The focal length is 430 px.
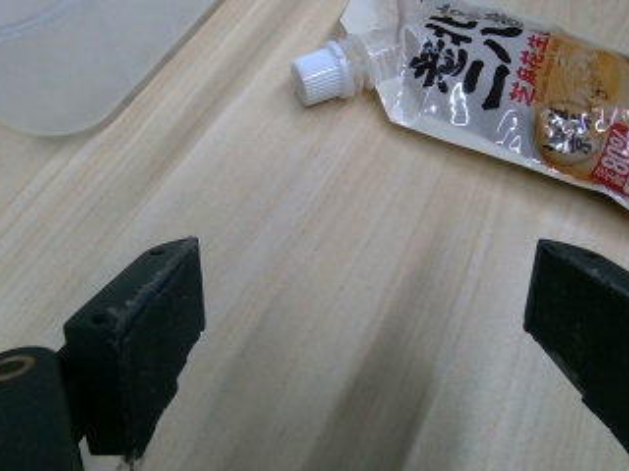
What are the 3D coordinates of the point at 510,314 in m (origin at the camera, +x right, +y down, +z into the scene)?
(0.064, 0.026, 0.136)

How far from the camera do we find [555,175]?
15.3cm

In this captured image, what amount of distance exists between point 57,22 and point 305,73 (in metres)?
0.076

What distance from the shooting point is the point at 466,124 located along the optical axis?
155 millimetres

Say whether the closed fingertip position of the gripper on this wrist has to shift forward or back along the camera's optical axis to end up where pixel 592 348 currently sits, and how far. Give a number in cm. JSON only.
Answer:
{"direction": "back", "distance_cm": 3.7}

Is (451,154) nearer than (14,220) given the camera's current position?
No

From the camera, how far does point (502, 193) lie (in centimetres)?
15.5

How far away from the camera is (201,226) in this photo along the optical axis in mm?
142

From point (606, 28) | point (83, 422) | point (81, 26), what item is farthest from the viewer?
point (606, 28)

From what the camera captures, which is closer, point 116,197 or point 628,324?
point 628,324

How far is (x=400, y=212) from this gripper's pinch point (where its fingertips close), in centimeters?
4.3

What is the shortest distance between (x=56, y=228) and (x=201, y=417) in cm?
7.6

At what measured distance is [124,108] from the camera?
6.25 inches

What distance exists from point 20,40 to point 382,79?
0.112 meters

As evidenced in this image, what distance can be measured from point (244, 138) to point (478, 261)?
0.308 ft

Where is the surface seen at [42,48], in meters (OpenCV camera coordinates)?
(-0.068, -0.047, 0.109)

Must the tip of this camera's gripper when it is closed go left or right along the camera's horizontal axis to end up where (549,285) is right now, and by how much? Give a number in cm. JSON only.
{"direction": "right", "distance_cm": 3.6}

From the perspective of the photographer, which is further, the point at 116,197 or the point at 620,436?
the point at 116,197

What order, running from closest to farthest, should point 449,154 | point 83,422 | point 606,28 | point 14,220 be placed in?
point 83,422 → point 14,220 → point 449,154 → point 606,28

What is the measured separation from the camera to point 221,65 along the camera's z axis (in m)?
0.171

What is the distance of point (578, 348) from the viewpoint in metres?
0.079

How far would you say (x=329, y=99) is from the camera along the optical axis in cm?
16.8

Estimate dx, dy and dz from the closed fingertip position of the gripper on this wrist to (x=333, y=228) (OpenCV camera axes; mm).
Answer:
(-7, -10, 32)

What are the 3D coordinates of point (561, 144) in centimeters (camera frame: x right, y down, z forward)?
(8.9, -3.3, 15.0)

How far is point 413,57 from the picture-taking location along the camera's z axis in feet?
0.523

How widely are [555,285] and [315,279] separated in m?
0.071

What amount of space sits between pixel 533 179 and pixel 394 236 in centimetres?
6.1
